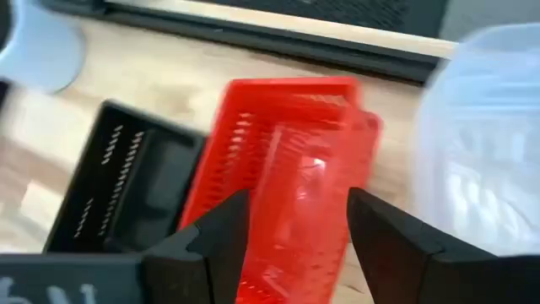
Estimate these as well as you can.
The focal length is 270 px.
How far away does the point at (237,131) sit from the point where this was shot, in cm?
23.3cm
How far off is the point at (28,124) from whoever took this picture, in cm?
37.7cm
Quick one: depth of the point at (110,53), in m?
0.356m
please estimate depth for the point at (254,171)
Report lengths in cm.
25.8cm
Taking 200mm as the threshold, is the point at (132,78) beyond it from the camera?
Yes
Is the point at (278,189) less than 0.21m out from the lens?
No
